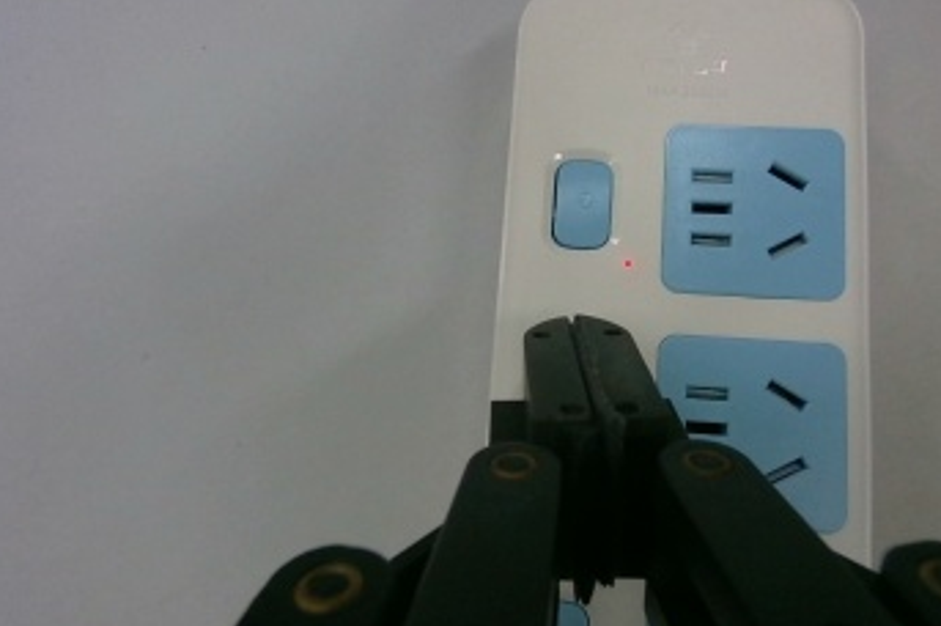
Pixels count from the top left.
If only the right half of the picture were kept, would the power strip be cropped out?

no

If the image were flipped top to bottom before planning, on which side, left or right, would the power strip appear?

right

